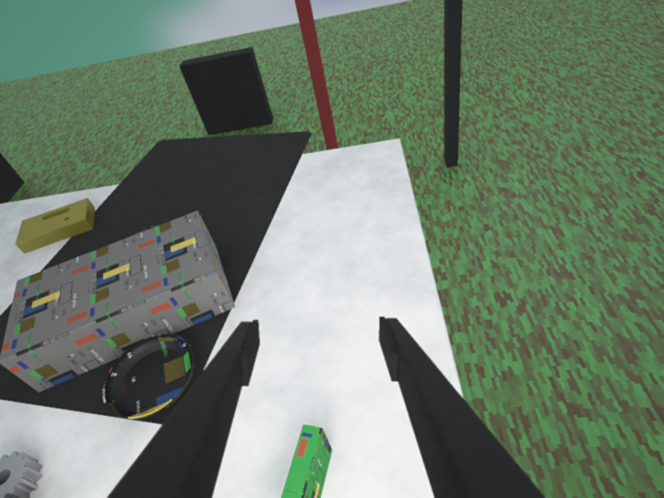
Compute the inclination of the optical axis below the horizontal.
about 43°
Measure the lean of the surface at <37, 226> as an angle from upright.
about 90°
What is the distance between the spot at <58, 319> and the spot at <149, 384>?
about 12.6 cm
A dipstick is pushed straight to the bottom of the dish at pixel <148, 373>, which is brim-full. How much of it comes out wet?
about 1.3 cm
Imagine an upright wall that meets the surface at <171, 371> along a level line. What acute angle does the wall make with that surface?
about 90°
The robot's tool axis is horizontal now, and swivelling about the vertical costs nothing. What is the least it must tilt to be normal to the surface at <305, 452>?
about 90°
